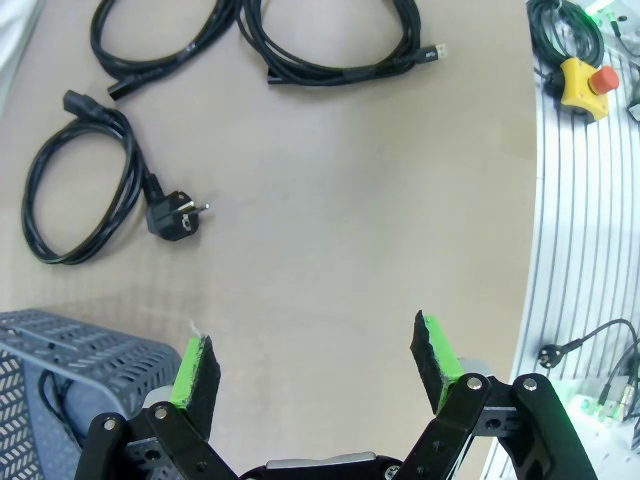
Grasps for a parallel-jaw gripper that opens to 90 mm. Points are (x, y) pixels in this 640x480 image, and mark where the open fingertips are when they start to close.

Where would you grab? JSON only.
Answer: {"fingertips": [[98, 199], [142, 242]]}

